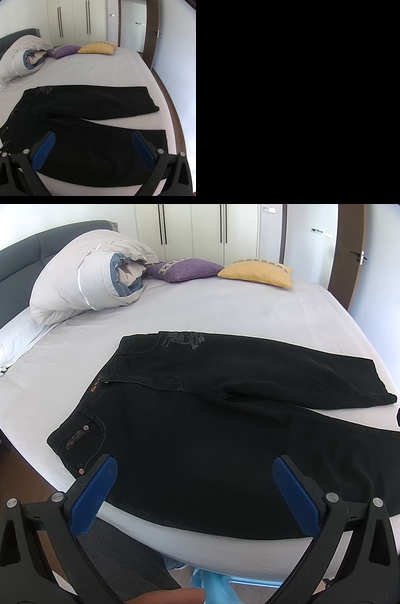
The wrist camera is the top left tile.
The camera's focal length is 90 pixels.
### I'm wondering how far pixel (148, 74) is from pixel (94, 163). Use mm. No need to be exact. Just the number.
726

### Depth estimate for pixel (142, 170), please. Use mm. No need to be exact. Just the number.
199

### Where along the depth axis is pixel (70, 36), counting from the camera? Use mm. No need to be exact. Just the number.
2043

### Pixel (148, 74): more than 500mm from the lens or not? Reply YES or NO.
YES

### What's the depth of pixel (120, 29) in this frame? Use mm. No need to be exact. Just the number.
2341

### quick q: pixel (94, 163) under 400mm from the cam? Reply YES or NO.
YES

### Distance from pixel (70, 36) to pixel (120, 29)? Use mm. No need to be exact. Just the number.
1587

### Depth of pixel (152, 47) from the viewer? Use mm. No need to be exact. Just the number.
1881

